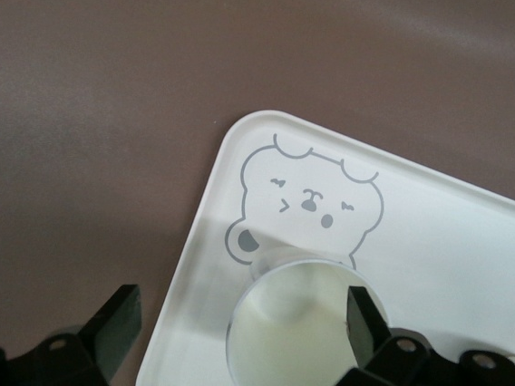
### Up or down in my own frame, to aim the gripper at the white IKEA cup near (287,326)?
Down.

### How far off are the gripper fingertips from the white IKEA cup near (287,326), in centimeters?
8.7 centimeters.

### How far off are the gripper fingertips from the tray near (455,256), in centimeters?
17.1 centimeters.

